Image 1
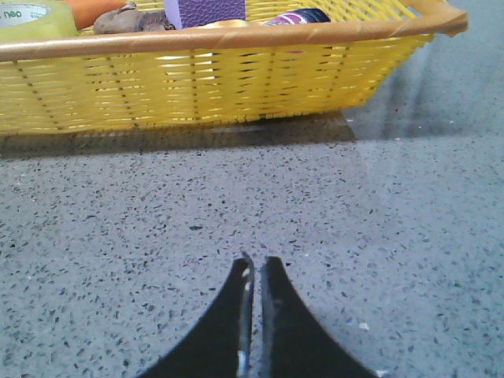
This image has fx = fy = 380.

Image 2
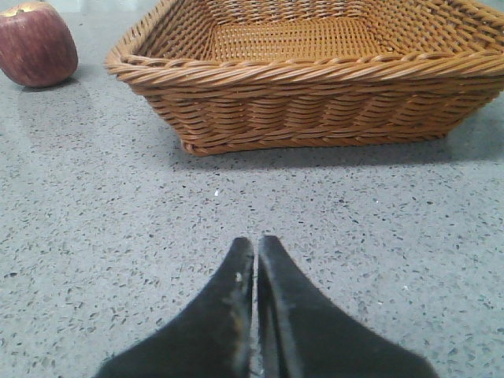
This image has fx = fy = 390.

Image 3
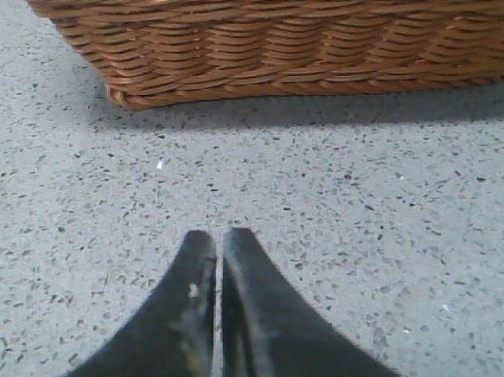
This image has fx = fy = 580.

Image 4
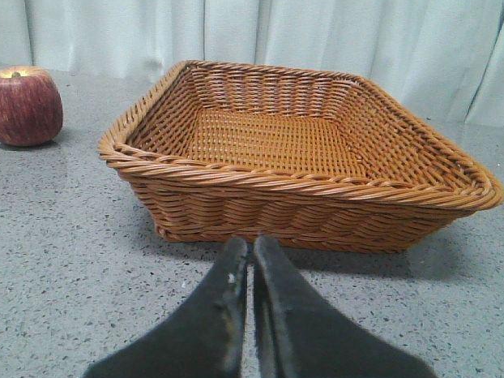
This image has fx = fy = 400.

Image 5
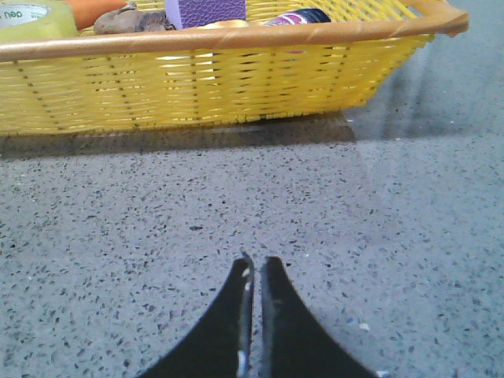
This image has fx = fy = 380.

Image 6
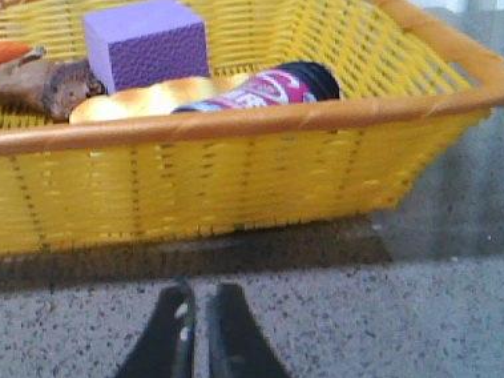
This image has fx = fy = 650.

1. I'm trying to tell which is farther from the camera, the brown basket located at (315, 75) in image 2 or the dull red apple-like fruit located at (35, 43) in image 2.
The dull red apple-like fruit.
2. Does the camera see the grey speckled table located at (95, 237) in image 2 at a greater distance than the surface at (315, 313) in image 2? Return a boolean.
True
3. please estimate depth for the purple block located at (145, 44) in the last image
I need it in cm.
Roughly 35.7 cm.
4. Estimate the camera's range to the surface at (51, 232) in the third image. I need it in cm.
Roughly 19.0 cm.
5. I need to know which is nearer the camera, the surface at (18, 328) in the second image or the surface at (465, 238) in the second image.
The surface at (18, 328) in the second image.
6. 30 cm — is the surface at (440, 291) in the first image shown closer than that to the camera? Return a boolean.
True
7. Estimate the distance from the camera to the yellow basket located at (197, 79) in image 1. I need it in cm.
Roughly 21.4 cm.
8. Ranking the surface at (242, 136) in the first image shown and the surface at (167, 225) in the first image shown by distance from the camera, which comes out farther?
The surface at (242, 136) in the first image shown.
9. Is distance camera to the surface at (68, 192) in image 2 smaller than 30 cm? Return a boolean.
True
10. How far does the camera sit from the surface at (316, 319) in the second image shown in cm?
Roughly 6.9 cm.
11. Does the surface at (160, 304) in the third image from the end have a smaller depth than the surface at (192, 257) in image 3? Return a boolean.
False
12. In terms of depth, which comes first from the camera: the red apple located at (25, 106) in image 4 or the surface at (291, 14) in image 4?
The red apple located at (25, 106) in image 4.
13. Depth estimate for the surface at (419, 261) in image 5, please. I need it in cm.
Roughly 17.5 cm.
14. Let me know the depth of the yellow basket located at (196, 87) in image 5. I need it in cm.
Roughly 21.9 cm.
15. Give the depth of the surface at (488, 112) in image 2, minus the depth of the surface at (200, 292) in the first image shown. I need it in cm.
12.1 cm.
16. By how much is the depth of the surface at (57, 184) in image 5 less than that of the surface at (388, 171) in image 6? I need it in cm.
3.5 cm.
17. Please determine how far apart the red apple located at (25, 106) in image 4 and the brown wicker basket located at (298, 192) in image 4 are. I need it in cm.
Roughly 26.1 cm.
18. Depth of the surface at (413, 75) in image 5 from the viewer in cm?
Roughly 33.8 cm.
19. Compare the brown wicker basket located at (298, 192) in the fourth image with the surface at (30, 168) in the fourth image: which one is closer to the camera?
The brown wicker basket located at (298, 192) in the fourth image.
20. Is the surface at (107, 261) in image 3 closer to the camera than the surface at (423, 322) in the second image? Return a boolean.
False
